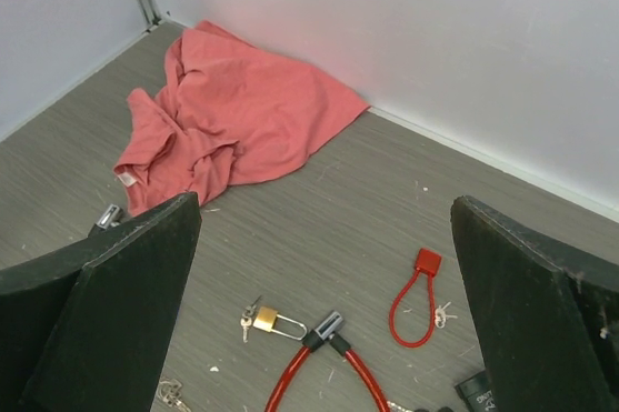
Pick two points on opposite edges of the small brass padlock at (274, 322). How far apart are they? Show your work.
Physical size ~ 7.5 cm
Opposite edges: (255, 315), (306, 334)
Size in the image = sqrt((306 - 255)**2 + (334 - 315)**2) = 54 px
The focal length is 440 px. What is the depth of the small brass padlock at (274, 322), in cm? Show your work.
Depth = focal length * physical size / size in the image = 440 * 7.5 / 54 = 61.1 cm
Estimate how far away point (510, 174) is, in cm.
76.2
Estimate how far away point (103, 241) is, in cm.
9.8
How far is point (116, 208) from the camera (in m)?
0.708
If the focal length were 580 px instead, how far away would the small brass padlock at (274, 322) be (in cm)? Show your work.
Depth = focal length * physical size / size in the image = 580 * 7.5 / 54 = 80.6 cm
